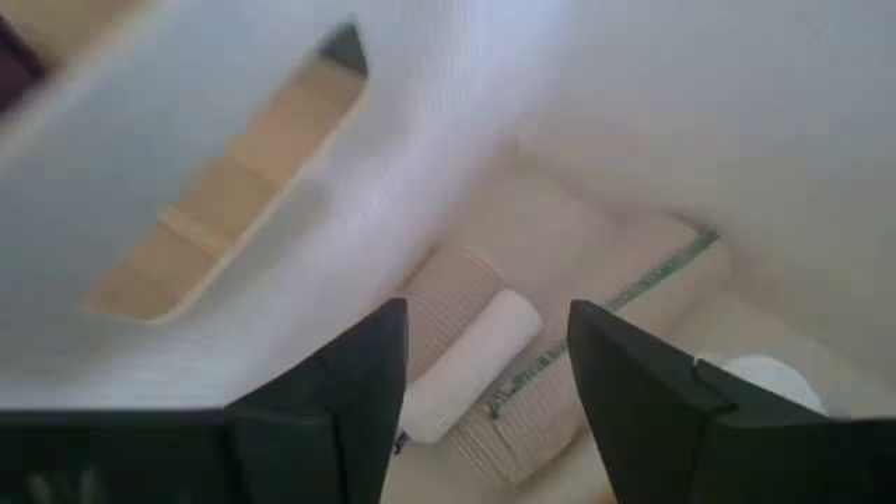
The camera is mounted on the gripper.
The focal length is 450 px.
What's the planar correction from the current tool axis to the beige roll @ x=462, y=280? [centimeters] Left by 0.2 centimeters and down by 4.2 centimeters
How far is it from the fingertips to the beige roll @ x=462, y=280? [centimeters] 12.9 centimeters
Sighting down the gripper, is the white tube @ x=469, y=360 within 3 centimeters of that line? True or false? False
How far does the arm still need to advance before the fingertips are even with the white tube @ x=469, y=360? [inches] 3.5 inches
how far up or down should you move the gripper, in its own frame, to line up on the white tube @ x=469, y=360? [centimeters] Down by 6.8 centimeters
